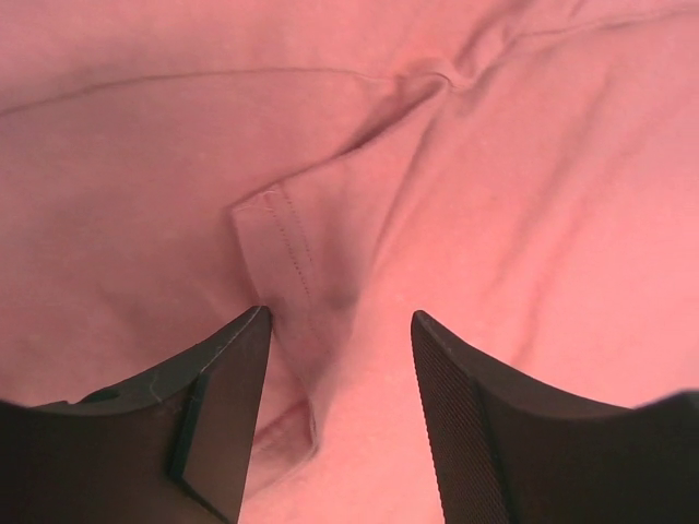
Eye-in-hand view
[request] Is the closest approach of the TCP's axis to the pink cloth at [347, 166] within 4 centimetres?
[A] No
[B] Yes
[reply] B
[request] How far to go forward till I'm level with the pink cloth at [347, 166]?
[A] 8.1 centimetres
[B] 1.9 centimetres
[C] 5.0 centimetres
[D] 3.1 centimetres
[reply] C
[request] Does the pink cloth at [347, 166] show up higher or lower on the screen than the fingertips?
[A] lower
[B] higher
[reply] B
